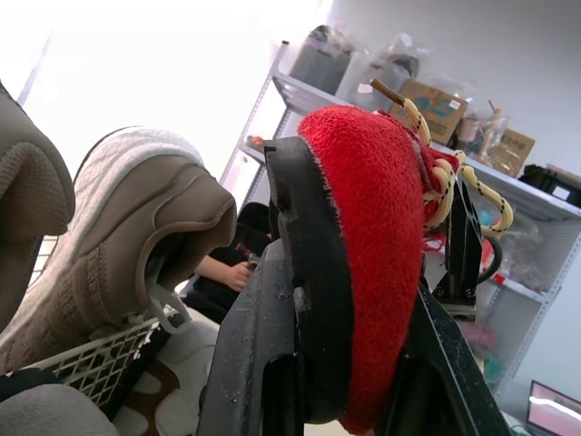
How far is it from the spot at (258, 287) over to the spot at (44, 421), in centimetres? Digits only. 12
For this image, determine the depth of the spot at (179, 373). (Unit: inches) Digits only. 10
